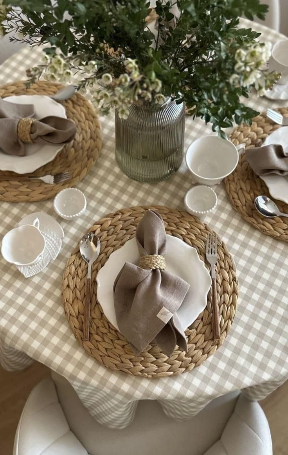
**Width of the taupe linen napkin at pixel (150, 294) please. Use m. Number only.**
0.14

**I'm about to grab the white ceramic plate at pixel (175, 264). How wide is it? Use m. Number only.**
0.23

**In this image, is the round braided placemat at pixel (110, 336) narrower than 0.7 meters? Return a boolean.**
true

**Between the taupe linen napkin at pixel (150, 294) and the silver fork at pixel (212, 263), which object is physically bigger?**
taupe linen napkin

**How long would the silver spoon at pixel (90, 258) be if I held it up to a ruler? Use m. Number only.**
0.22

